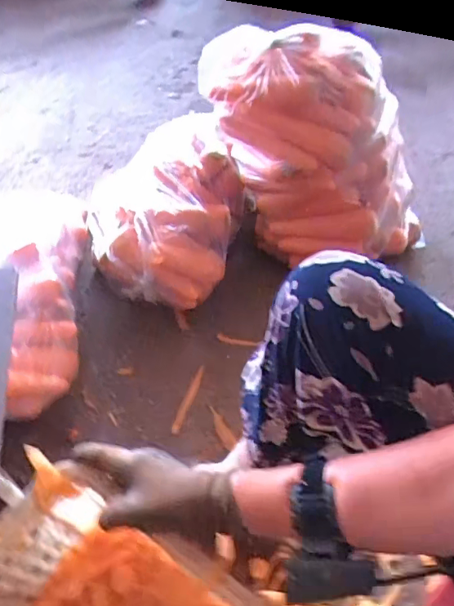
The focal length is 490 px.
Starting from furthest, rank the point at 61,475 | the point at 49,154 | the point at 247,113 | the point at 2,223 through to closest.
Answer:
1. the point at 49,154
2. the point at 2,223
3. the point at 247,113
4. the point at 61,475

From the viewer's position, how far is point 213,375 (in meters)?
0.91

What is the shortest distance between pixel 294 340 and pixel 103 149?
3.558ft

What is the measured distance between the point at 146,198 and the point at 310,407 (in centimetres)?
59.3

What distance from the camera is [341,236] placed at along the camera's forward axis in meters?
0.93

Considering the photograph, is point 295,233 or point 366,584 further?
point 295,233

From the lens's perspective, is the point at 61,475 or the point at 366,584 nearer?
the point at 366,584

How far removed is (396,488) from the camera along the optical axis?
0.37 meters

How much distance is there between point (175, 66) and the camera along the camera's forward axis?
1474 millimetres

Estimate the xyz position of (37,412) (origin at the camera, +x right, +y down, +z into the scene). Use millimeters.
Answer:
(-307, 179, 790)

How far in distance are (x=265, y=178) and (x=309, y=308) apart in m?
0.50

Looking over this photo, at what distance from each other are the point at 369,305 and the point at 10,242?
3.316 feet

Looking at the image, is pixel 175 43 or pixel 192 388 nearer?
pixel 192 388

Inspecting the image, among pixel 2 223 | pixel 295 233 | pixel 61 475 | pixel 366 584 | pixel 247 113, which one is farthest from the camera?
pixel 2 223

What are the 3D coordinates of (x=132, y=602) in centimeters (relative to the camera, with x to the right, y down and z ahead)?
(-10.8, 34.2, 55.6)

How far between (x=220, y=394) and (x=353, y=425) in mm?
465

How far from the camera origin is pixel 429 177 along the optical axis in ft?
3.76

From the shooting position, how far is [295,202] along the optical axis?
0.87m

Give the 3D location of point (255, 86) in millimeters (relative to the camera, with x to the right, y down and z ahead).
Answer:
(46, -351, 790)

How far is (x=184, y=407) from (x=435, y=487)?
56.5cm

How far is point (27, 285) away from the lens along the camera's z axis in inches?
30.92

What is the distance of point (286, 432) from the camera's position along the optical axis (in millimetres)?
520

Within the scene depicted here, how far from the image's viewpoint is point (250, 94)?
0.81m
